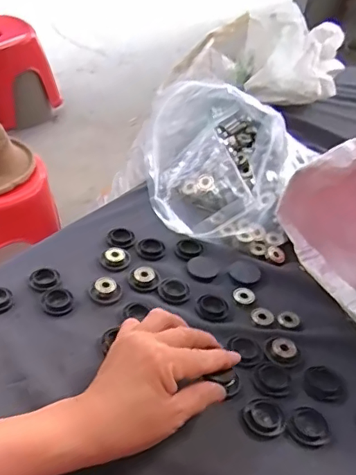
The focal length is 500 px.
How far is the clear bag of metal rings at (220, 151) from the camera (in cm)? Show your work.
Endpoints: (144, 156), (317, 156)
True span ≈ 21.0 cm
Apparent span = 317 - 144 = 173 px
Distance = focal length × true span / apparent span = 500 × 21.0 / 173 = 60.7 cm
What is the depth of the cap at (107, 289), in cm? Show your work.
Endpoints: (88, 291), (121, 290)
True span ≈ 3.4 cm
Apparent span = √((121 - 88)² + (291 - 290)²) = 33 px
Distance = focal length × true span / apparent span = 500 × 3.4 / 33 = 51.5 cm
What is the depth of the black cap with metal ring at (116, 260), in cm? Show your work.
Endpoints: (99, 259), (130, 259)
True span ≈ 3.4 cm
Apparent span = 130 - 99 = 31 px
Distance = focal length × true span / apparent span = 500 × 3.4 / 31 = 54.8 cm
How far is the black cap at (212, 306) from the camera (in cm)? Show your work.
Endpoints: (196, 308), (228, 308)
True span ≈ 3.2 cm
Apparent span = 228 - 196 = 32 px
Distance = focal length × true span / apparent span = 500 × 3.2 / 32 = 50.0 cm
